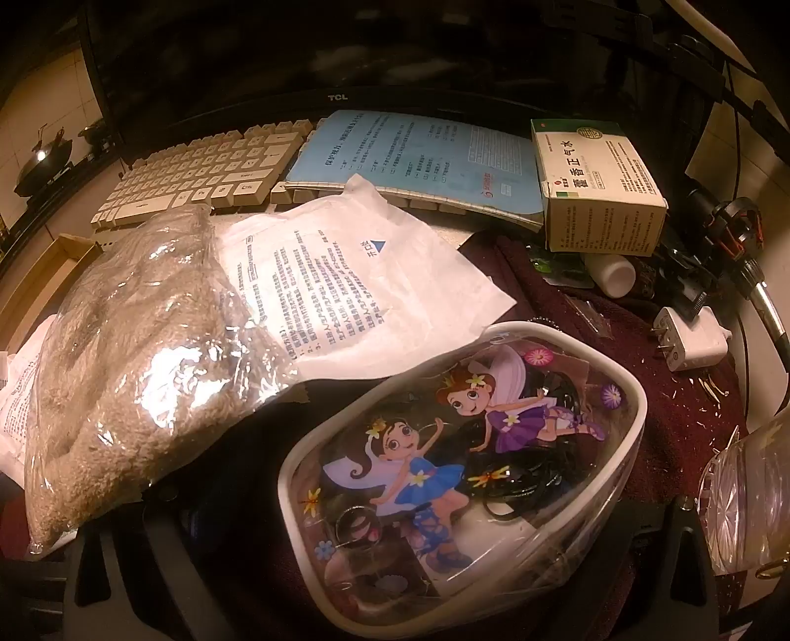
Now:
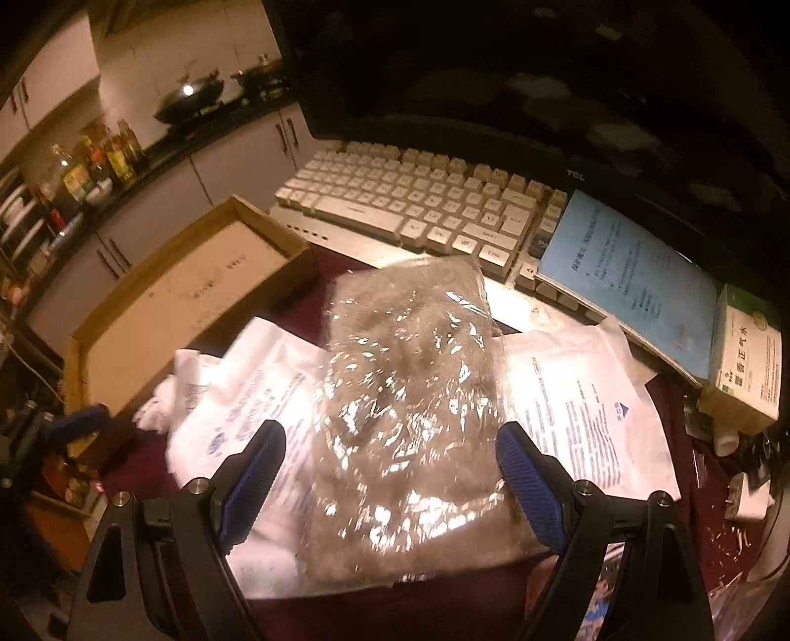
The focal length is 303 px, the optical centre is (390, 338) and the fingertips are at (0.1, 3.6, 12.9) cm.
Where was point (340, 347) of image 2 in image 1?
[74, 305]
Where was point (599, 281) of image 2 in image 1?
[360, 164]
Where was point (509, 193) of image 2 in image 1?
[272, 137]
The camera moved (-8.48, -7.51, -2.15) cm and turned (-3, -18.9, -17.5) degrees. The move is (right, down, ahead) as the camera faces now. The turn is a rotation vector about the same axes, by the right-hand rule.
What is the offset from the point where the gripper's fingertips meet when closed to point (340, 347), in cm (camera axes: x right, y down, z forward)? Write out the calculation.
In image 1: (74, 305)
Lens distortion: too large to triangulate
Depth by eye ~ 15.8 cm
Right of the camera = (x - centre x) * depth / focal length = (340 - 390) * 15.8 / 303 = -2.6 cm
Down from the camera = (y - centre y) * depth / focal length = (347 - 338) * 15.8 / 303 = 0.5 cm
From the fingertips = (right, down, depth) - fingertips = (-2.6, 0.5, 15.8) - (0.1, 3.6, 12.9) = (-2.7, -3.1, 2.9) cm
Between the fingers? no
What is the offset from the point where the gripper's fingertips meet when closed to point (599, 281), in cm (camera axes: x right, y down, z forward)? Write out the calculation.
In image 1: (360, 164)
Lens distortion: too large to triangulate
Depth by eye ~ 18.6 cm
Right of the camera ~ 15.8 cm
Down from the camera ~ -4.3 cm
From the fingertips = (right, down, depth) - fingertips = (15.8, -4.3, 18.6) - (0.1, 3.6, 12.9) = (15.7, -7.9, 5.7) cm
Between the fingers? no
